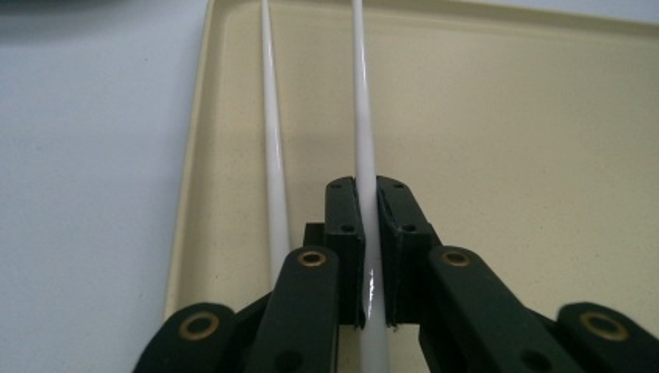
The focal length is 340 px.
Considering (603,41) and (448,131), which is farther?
(603,41)

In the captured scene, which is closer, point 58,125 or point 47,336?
point 47,336

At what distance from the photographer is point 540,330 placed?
0.052m

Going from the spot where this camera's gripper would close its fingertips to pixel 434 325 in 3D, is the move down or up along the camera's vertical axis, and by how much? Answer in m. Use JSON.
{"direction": "down", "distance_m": 0.023}

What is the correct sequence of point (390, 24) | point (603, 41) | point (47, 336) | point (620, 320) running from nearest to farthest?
point (620, 320)
point (47, 336)
point (390, 24)
point (603, 41)

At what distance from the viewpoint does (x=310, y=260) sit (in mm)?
72

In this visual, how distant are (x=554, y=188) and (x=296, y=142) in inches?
4.65

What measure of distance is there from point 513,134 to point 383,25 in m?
0.102

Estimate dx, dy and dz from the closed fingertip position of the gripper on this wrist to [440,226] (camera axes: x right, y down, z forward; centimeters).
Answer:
(3.2, 0.9, 1.6)

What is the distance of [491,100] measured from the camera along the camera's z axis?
0.183 metres

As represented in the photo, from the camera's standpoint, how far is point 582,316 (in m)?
0.057

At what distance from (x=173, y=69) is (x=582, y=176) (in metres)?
0.201

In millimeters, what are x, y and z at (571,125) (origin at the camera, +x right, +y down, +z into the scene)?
(133, -33, 183)

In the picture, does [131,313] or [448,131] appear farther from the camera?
[448,131]

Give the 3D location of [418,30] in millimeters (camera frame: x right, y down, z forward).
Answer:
(58, -99, 213)

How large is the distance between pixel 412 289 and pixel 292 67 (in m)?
0.129

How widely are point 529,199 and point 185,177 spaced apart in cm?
13.9

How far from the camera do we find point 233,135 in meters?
0.136

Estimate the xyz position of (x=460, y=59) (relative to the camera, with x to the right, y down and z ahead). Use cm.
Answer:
(8.0, -7.6, 20.1)

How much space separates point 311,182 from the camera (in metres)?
0.130

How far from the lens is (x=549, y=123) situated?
18.0 centimetres

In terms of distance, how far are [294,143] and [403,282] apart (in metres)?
0.081

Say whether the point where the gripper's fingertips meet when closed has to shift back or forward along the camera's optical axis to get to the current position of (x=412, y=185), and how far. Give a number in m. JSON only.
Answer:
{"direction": "forward", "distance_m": 0.026}

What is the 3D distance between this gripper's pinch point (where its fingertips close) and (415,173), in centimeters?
4.1

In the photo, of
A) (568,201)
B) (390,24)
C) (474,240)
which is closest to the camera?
(474,240)

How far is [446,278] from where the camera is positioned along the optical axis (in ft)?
0.213

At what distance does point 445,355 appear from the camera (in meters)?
0.066
